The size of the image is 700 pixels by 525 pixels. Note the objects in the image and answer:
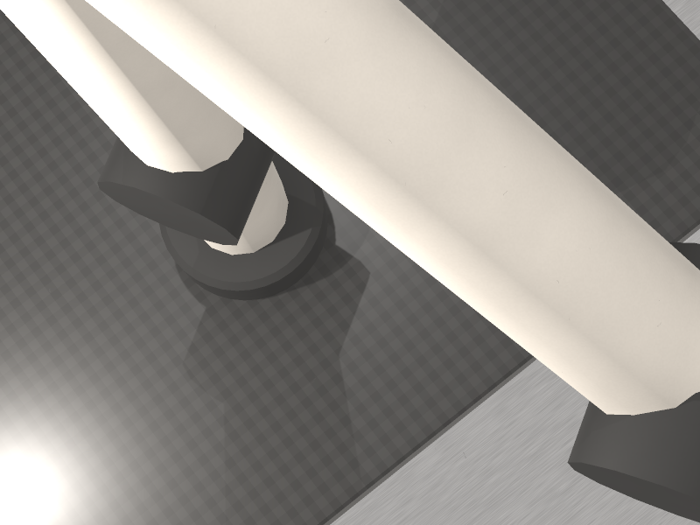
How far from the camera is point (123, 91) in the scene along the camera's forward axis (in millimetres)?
510

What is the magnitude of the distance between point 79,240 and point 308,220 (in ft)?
0.473

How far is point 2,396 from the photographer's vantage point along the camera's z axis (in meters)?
0.778

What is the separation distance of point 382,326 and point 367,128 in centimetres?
41.8

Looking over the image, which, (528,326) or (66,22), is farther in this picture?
(66,22)

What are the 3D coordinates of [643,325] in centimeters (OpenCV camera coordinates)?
(8.7, 1.9, 40.0)

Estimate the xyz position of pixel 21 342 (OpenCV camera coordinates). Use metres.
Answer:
(-0.191, 0.047, 0.785)

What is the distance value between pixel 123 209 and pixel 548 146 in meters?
0.451

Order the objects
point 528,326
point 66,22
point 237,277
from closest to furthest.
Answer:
1. point 528,326
2. point 66,22
3. point 237,277

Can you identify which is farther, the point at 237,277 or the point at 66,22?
the point at 237,277

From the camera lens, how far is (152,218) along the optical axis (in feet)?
2.166

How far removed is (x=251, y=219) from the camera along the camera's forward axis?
696 millimetres

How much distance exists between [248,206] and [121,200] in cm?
6.6

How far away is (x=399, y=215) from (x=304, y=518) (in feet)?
1.332

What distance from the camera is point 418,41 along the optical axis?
1.197 feet

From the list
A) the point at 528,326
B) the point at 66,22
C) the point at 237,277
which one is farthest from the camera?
the point at 237,277

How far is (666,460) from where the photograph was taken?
1.348 feet

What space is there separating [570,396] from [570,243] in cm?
116.3

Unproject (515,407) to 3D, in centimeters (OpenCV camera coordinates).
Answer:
(18.8, 16.4, 152.6)

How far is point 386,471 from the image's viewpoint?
29.62 inches

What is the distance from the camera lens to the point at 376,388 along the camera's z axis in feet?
2.502

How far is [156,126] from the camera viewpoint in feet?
1.794
